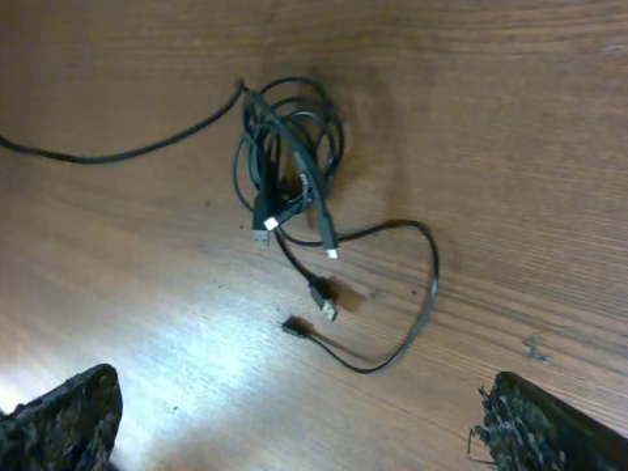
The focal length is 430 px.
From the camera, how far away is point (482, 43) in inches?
9.90

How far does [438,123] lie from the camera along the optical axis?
0.269m

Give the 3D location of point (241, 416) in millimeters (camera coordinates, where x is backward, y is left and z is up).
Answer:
(-388, 66, -166)

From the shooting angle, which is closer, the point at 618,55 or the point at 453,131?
the point at 618,55

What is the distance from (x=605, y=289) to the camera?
22.7 cm

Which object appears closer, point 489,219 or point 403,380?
point 489,219

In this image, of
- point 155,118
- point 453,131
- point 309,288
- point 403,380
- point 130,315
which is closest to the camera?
point 453,131

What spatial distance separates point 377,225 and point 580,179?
123 millimetres

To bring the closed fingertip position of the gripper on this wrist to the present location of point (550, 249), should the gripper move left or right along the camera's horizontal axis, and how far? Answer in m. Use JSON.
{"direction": "right", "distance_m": 0.134}

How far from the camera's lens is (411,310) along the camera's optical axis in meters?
0.289

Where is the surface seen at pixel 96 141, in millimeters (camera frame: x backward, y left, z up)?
(-487, 253, 108)

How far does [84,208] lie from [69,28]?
218 mm

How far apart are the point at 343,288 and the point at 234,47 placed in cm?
22.2

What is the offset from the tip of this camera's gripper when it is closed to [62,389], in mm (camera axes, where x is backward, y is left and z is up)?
(18, 45, 6)

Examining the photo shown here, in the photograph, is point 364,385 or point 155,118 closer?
point 364,385

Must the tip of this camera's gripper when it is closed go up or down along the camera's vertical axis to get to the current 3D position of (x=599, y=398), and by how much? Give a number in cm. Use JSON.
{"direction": "down", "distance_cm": 5.4}

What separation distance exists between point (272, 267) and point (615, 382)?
0.783ft

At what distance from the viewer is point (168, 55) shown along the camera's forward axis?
408 mm

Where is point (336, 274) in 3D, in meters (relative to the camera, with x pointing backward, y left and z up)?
(-0.319, -0.017, -0.029)

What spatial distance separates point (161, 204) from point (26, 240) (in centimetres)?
32.1

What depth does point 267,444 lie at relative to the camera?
373mm

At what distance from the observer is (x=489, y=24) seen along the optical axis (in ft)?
0.813

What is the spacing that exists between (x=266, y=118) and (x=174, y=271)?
0.192 metres

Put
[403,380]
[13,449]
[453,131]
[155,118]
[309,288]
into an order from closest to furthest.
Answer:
[13,449], [453,131], [403,380], [309,288], [155,118]

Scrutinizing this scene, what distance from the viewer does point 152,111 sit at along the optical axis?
427 millimetres

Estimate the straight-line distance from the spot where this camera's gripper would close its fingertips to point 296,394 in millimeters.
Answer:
273

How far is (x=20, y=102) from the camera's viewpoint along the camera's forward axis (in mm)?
588
